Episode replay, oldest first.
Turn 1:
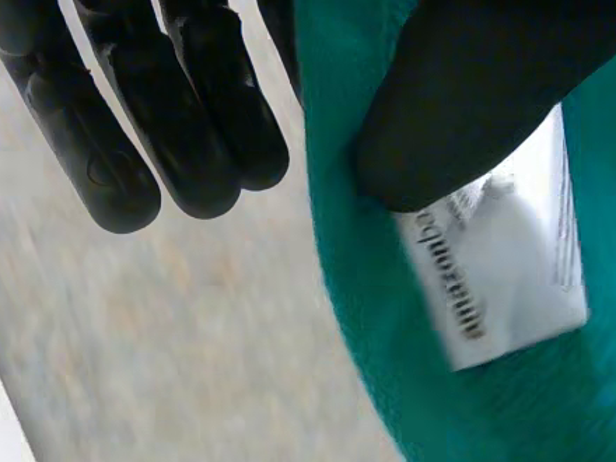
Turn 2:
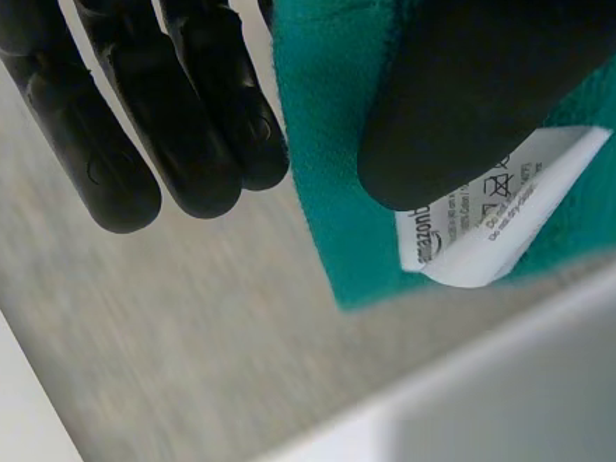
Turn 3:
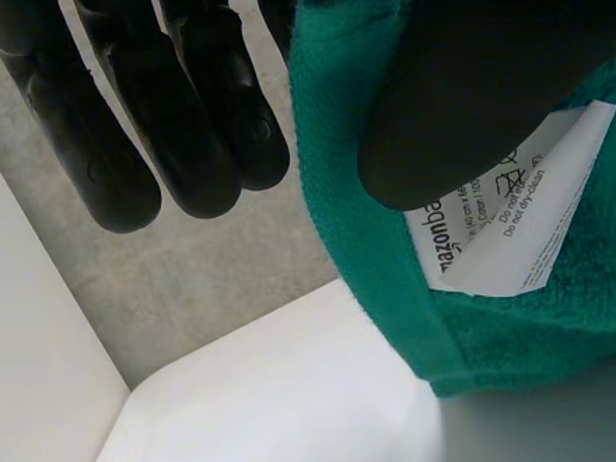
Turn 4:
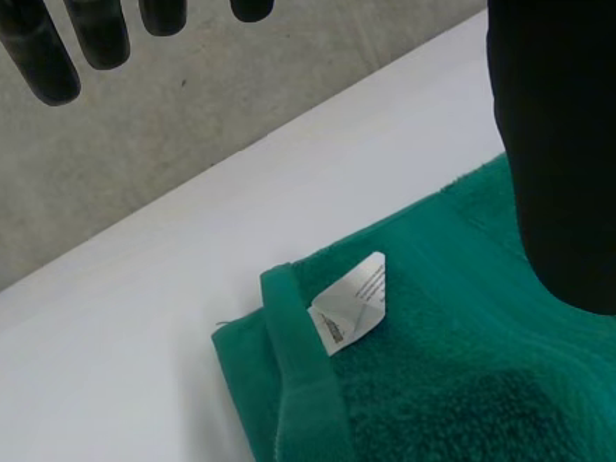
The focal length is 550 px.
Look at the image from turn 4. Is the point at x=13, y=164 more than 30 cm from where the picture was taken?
Yep.

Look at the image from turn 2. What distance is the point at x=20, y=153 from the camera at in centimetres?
Its depth is about 58.6 cm.

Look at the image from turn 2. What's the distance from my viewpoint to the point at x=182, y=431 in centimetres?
Its depth is about 60.6 cm.

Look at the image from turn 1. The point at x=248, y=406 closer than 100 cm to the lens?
Yep.

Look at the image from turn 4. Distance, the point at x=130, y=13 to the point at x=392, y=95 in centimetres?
Best guess: 28.8 cm.

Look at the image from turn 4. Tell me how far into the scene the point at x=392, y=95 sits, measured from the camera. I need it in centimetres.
Depth: 55.0 cm.

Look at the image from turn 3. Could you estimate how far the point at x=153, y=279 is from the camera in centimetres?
Roughly 65.4 cm from the viewpoint.

